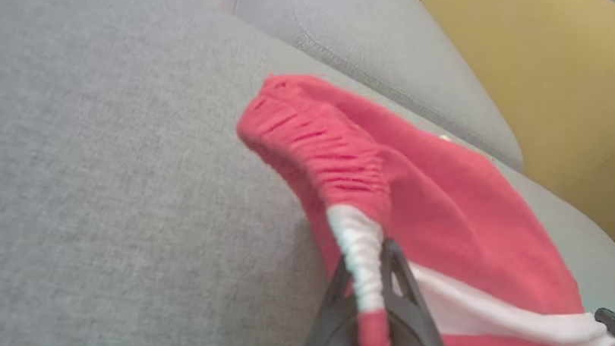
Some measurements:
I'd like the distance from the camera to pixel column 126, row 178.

around 154 mm

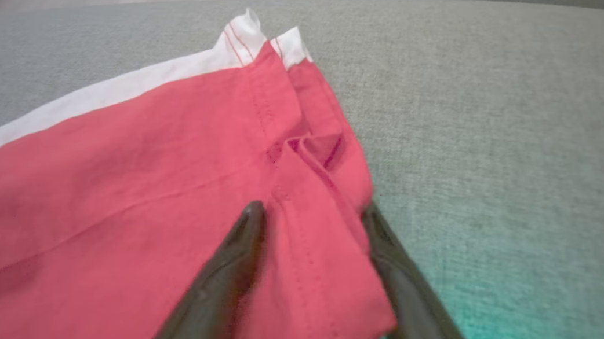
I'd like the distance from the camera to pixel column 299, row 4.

around 200 mm

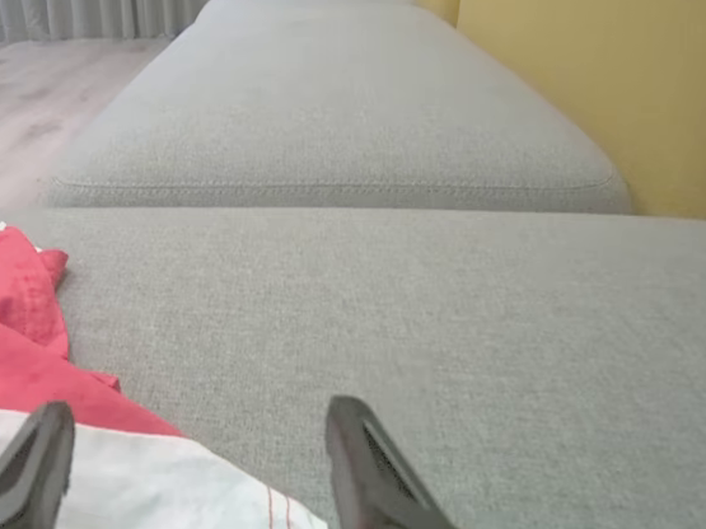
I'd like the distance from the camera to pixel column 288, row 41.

around 1006 mm

